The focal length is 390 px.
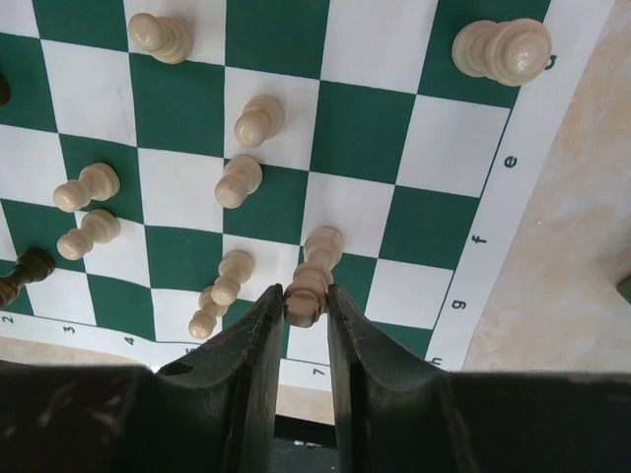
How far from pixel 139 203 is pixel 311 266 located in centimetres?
8.9

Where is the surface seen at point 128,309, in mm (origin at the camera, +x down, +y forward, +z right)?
(39, 212, -103)

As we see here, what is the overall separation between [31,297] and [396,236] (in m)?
0.204

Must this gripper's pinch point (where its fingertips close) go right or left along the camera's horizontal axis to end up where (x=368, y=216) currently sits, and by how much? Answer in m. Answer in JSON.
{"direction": "right", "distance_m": 0.027}

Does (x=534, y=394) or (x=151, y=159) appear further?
(x=151, y=159)

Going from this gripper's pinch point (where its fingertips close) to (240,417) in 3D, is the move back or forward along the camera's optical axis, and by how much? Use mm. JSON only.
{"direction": "back", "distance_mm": 97}

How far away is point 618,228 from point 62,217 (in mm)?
257

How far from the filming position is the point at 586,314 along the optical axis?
18.9cm

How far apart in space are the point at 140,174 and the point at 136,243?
0.037m

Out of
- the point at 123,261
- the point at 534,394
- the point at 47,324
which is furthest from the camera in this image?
the point at 47,324

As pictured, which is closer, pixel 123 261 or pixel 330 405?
pixel 123 261

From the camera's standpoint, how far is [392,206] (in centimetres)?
16.9

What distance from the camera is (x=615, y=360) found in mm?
201

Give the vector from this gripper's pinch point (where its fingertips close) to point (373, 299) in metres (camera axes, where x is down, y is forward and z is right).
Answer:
(0.010, 0.045, 0.033)

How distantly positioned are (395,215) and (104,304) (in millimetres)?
164

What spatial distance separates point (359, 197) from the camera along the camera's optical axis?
169 mm

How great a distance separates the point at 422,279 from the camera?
0.186m

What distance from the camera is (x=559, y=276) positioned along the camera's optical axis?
180 mm

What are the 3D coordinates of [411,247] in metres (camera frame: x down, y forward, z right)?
(0.004, 0.178, 0.044)

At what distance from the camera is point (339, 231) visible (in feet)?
0.582

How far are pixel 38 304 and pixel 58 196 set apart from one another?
101mm

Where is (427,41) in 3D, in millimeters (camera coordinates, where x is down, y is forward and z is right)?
(-71, 138, 40)

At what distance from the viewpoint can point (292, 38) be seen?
0.141 m

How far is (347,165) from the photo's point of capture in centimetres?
16.2

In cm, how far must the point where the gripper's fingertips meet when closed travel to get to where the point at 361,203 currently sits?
4.8

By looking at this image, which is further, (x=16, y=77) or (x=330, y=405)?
(x=330, y=405)

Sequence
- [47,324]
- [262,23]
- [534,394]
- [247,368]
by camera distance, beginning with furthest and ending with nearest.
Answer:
1. [47,324]
2. [262,23]
3. [247,368]
4. [534,394]
